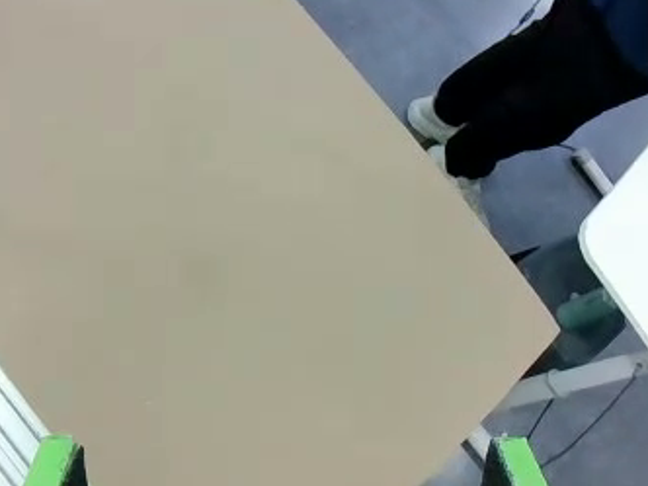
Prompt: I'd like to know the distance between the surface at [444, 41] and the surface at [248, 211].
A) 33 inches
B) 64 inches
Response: B)

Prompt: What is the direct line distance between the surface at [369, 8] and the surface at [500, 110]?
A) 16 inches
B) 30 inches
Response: B)

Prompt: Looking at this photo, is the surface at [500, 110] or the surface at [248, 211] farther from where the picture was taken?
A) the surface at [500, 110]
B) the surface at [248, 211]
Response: A)

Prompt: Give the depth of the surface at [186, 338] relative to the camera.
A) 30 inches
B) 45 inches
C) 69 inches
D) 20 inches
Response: A)

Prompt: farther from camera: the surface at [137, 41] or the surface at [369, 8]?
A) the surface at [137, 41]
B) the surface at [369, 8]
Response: B)

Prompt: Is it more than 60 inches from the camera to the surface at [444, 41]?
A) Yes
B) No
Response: A)

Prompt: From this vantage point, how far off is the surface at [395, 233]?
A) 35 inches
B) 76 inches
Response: A)

